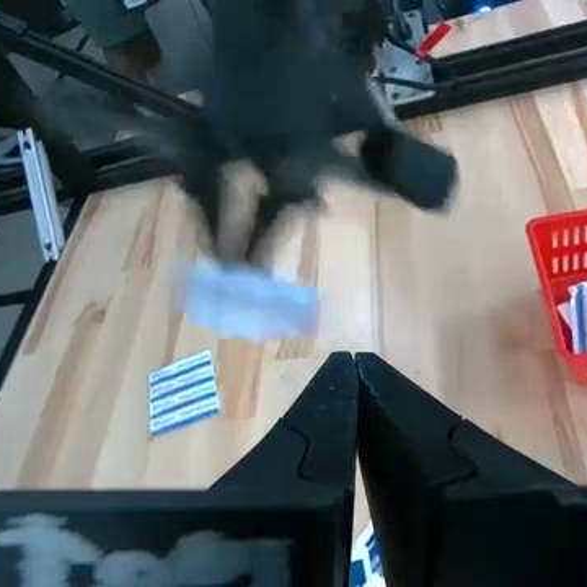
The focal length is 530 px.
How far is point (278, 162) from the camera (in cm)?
23.2
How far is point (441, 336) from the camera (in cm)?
40.0
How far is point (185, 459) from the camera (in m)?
0.404
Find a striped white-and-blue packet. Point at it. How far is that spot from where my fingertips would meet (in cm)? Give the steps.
Where the fingertips would meet: pixel (362, 380), depth ~ 10.9 cm
Striped white-and-blue packet: pixel (183, 385), depth ~ 44.8 cm
Forward = object depth - fingertip depth = 44.8 - 10.9 = 33.9 cm
Right of the fingertips ~ -11.8 cm
Down from the fingertips ~ 6.2 cm
Total distance = sqrt(forward**2 + right**2 + down**2) = sqrt(33.9**2 + (-11.8)**2 + 6.2**2) = 36.4 cm
